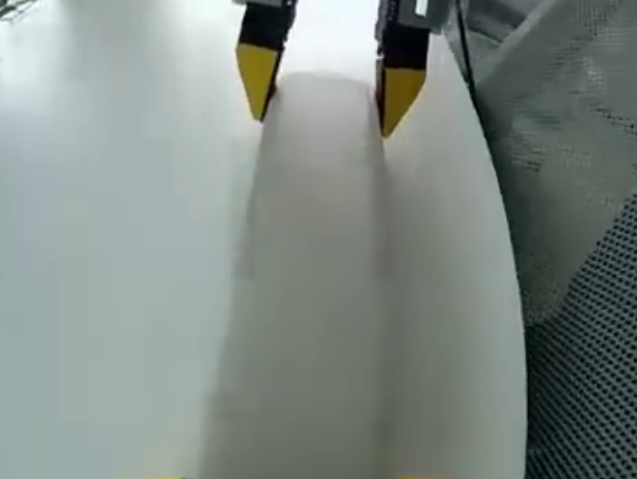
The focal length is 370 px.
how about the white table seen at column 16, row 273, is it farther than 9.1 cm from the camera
Yep.
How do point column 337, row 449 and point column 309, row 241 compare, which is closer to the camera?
Point column 337, row 449.
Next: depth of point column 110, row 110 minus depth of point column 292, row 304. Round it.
11 cm.
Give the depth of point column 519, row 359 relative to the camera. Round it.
14 cm.
